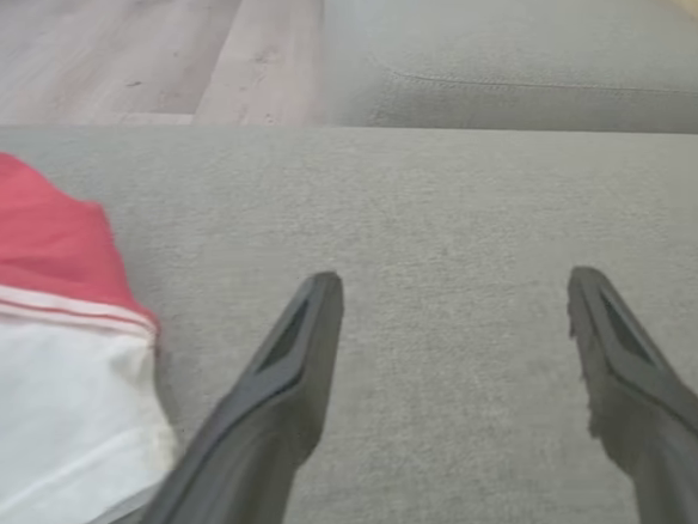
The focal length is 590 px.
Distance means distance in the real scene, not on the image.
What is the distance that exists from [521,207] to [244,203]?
141mm

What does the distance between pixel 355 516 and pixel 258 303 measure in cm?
9.6

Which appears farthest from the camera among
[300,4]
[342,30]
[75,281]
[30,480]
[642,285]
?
[300,4]

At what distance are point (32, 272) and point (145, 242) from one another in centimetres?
6.6

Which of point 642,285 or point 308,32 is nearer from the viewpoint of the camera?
point 642,285

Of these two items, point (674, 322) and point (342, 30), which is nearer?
point (674, 322)

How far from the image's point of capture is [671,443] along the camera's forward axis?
0.218ft

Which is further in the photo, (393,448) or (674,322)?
(674,322)

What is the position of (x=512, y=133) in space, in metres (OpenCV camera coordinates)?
(0.113, -0.090, 0.391)

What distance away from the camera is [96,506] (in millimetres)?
171

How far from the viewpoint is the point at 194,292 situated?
0.25 m

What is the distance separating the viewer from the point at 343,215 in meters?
0.29

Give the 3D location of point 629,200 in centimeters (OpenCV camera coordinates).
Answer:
(15.6, -3.4, 30.6)

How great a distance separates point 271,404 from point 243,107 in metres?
1.29

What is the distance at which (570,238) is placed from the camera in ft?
0.90

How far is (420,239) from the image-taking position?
27.4cm

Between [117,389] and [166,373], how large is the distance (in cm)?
3.1

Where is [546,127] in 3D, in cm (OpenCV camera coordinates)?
(20.9, -14.4, 59.2)

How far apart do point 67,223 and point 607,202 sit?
25.5 centimetres

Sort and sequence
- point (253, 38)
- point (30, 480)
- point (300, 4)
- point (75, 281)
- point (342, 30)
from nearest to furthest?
1. point (30, 480)
2. point (75, 281)
3. point (342, 30)
4. point (253, 38)
5. point (300, 4)

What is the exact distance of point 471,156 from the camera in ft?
1.17

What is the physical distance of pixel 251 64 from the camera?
1.49 m

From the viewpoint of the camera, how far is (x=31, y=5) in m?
1.79
